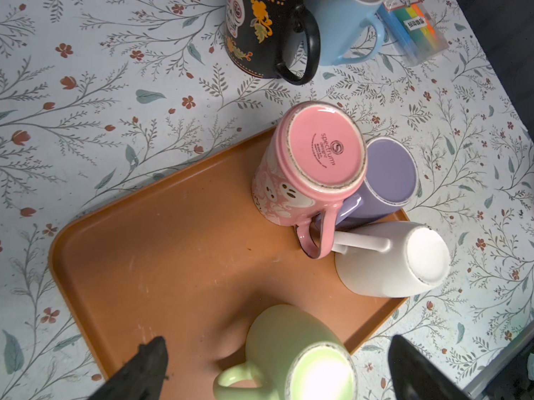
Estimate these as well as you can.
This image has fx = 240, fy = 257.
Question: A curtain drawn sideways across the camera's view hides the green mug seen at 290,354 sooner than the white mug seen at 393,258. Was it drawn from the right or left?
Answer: Left

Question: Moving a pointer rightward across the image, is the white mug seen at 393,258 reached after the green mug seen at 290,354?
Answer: Yes

